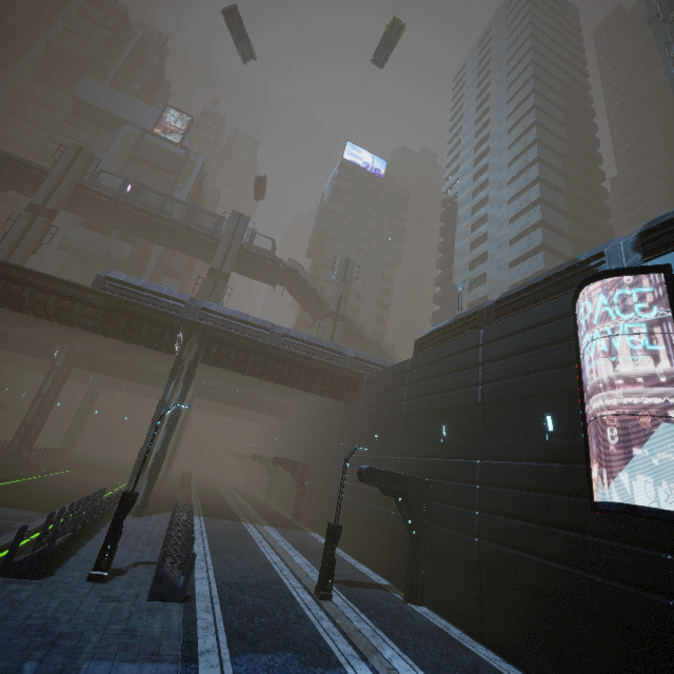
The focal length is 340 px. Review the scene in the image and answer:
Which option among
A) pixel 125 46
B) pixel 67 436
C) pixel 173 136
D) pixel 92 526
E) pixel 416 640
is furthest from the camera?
pixel 125 46

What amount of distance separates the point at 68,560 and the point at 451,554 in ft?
46.1

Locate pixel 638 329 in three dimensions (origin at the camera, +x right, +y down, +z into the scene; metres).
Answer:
(9.00, -0.24, 10.05)

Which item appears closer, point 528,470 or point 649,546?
point 649,546

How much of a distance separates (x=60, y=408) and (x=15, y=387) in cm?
1324

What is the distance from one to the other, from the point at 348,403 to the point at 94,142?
59.2m

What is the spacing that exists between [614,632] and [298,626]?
8342mm

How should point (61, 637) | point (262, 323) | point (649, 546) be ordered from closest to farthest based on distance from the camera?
point (61, 637) → point (649, 546) → point (262, 323)

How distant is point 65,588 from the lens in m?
9.49

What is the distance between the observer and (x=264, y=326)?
24969mm

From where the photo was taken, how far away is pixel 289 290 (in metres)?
45.9

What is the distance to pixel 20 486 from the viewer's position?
2725 centimetres

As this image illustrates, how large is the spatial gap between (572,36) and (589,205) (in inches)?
1420

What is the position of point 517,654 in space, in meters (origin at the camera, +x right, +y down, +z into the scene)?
(5.54, 9.74, 10.34)

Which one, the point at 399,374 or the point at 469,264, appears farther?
the point at 469,264

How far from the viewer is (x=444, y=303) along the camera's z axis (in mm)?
45938

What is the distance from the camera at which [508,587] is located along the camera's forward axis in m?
11.2

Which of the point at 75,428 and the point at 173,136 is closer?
the point at 75,428

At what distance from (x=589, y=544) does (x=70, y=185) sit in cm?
4565

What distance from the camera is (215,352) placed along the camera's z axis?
23.8 m

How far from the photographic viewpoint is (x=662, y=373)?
9.00m

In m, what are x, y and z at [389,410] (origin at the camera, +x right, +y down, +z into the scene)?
(3.34, 4.68, 21.56)

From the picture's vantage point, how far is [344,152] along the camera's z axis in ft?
228
